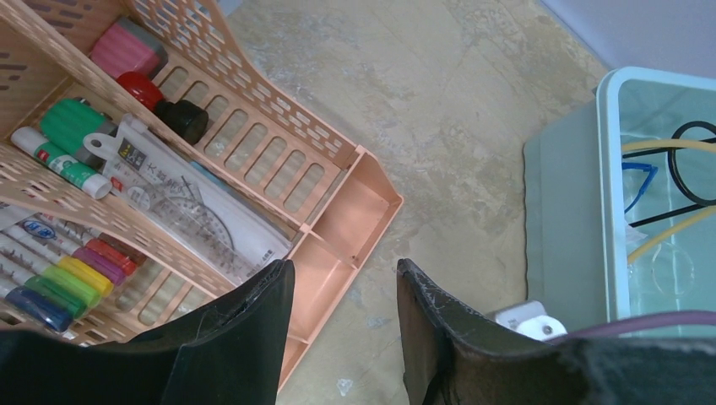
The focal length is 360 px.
> How far to the left or right of where the gripper is pointing is the tube at x=28, y=139? Roughly is fine.
279 mm to the left
> The teal bin at x=593, y=290, left of the hand or right of it?
right
> The tube at x=28, y=139: how far in front of the fingers, along the direction the hand points? Roughly is fine.
roughly 167 mm
